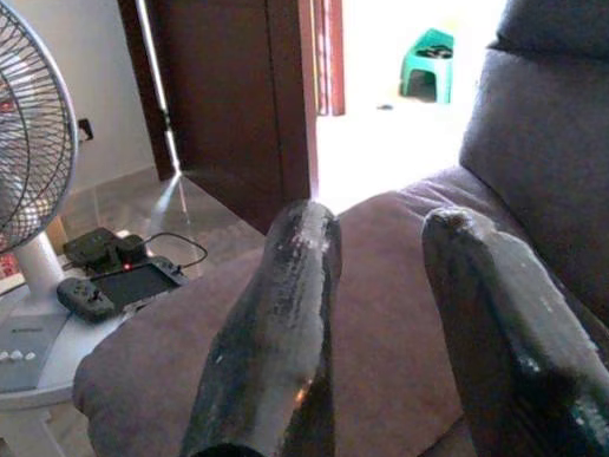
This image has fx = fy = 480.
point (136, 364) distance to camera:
41.8 centimeters
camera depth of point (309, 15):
108.9 centimeters
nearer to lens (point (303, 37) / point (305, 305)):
Point (305, 305)
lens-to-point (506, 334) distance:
6.1 centimeters
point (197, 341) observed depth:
42.6 centimeters
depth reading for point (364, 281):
50.0 centimeters
